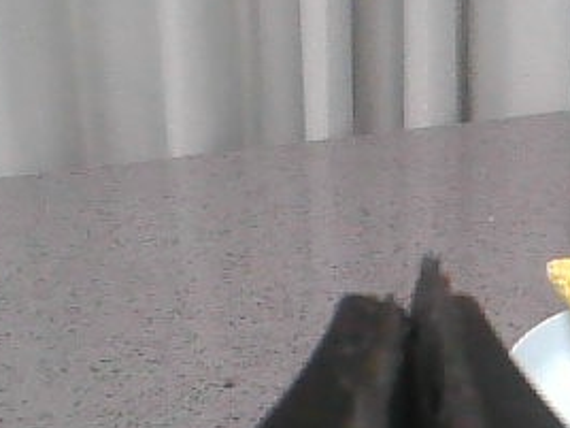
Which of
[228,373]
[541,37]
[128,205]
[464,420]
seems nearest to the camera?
[464,420]

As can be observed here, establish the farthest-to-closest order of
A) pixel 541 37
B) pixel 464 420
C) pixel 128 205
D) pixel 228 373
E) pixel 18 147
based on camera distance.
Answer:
pixel 541 37 → pixel 18 147 → pixel 128 205 → pixel 228 373 → pixel 464 420

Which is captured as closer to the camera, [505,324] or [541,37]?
[505,324]

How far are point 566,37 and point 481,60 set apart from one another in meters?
0.075

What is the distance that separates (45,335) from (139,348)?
2.12 inches

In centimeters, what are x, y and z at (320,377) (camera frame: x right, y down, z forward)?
(0.3, 1.6, 10.1)

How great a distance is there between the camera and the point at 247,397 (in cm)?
48.9

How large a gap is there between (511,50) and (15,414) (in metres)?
0.533

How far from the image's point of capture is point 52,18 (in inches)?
30.45

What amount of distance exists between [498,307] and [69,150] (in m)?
0.393

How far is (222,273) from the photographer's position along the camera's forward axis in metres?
0.613

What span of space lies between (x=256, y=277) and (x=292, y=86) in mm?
267

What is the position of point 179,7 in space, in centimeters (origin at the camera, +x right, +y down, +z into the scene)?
(-7.6, -15.0, 76.5)

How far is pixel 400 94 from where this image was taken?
855 mm

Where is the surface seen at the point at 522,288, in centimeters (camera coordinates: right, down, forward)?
(13.1, 4.2, 57.0)

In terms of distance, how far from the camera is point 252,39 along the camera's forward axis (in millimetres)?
816

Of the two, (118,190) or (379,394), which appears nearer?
(379,394)

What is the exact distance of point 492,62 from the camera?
87.1 centimetres

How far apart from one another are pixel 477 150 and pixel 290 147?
14.7 cm

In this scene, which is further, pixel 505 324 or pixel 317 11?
pixel 317 11

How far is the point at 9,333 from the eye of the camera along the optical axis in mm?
565

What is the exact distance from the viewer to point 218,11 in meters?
0.791

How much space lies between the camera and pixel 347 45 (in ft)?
2.700
